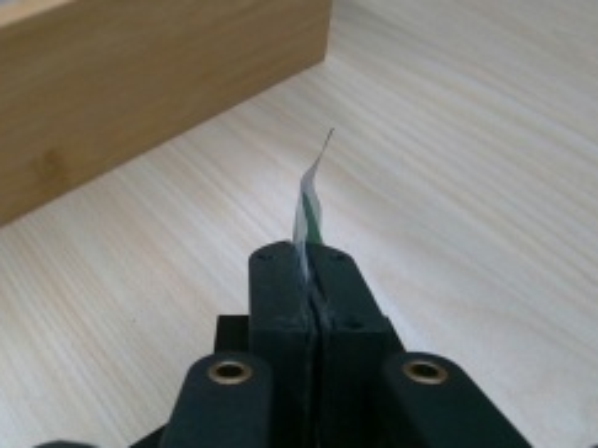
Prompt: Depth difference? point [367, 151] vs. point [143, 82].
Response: 33 millimetres

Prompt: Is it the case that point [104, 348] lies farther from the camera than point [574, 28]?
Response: no

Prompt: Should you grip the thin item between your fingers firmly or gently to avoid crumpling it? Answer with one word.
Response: Gently

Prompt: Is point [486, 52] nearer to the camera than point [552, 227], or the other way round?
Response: point [552, 227]

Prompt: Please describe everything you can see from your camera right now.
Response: My black gripper fingers are closed together at the bottom of the view, holding a thin, flat item that is whitish with some green and seen edge-on. Below is a pale surface with a wood grain, and the side of a wooden box or similar object is at the upper left.

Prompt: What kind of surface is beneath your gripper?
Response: A pale, wood-grained surface

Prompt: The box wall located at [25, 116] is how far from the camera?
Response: 176 millimetres

